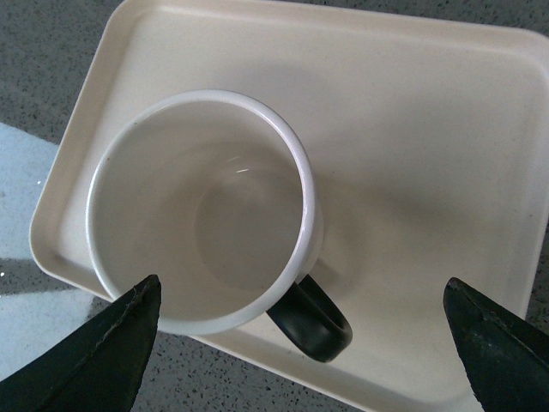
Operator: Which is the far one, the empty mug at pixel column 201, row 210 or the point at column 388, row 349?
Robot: the empty mug at pixel column 201, row 210
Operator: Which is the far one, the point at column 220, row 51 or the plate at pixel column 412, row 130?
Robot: the point at column 220, row 51
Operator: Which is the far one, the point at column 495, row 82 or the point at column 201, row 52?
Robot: the point at column 201, row 52
